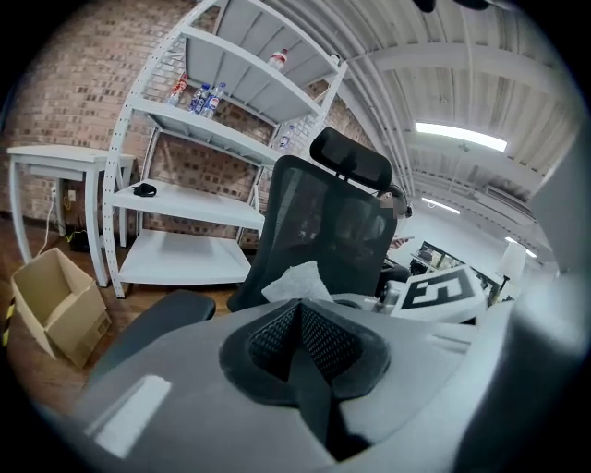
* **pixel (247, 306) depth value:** 365 mm
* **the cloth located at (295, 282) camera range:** 159 mm
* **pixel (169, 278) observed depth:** 624 mm
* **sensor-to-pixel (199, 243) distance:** 1085 mm
